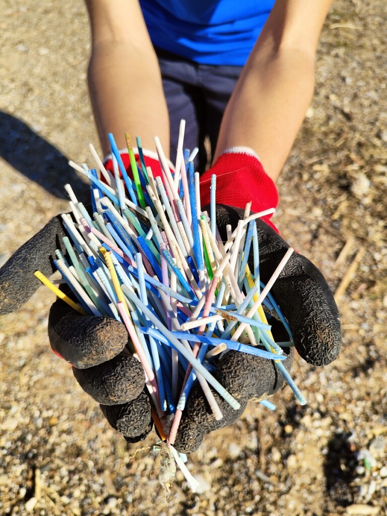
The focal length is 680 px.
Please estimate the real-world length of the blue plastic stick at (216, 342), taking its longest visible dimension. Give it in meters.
Roughly 0.080m.

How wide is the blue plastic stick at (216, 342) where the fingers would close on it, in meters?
Roughly 0.004m.

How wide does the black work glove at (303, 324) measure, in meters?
Roughly 0.108m.

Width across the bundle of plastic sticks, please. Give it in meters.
Roughly 0.127m.

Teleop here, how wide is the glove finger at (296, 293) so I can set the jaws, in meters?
Roughly 0.030m.

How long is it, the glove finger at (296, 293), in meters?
Roughly 0.106m.

